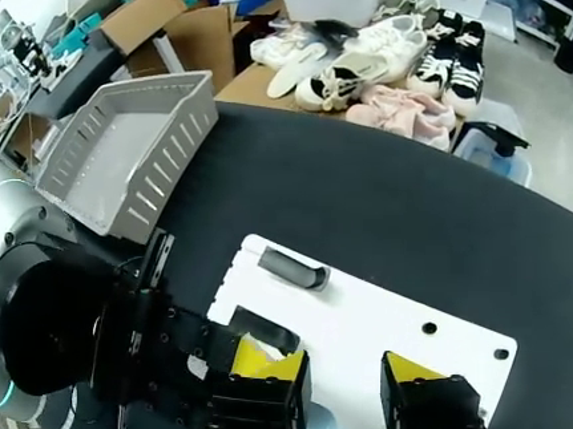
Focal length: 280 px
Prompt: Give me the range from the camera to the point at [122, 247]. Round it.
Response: Roughly 0.35 m.

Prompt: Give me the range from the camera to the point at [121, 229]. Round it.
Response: Roughly 0.29 m.

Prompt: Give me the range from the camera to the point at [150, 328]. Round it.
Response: Roughly 0.13 m.

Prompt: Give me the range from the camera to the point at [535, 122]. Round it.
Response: Roughly 1.16 m.

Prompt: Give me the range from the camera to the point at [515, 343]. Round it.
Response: Roughly 0.18 m.

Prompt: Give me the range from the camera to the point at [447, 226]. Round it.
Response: Roughly 0.26 m.

